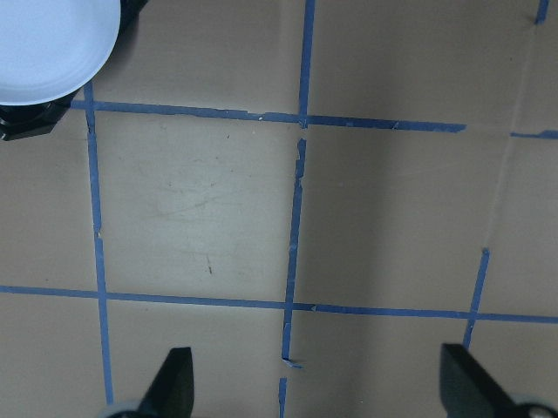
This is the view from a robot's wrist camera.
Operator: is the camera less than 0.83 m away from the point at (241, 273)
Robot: Yep.
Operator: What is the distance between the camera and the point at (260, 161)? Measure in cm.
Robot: 47.6 cm.
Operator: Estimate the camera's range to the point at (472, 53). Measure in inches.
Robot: 17.0 in.
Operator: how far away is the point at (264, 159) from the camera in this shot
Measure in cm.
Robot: 47.5 cm.
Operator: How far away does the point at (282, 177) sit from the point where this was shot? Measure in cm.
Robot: 48.2 cm.
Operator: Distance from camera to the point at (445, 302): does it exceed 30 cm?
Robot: Yep.
